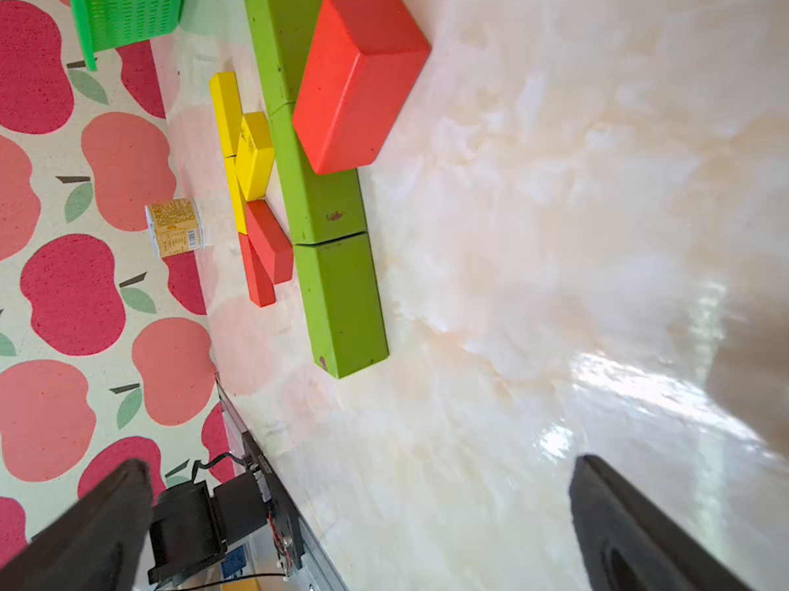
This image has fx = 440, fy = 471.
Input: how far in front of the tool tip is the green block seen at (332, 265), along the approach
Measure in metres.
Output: Approx. 0.116 m
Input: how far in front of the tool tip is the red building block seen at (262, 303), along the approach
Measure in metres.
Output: Approx. 0.246 m
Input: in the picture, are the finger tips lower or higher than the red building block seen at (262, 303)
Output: Lower
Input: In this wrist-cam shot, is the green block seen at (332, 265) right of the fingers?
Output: No
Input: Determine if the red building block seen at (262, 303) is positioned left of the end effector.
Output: Yes
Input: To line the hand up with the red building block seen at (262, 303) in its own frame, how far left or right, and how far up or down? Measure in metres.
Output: 0.079 m left / 0.126 m down
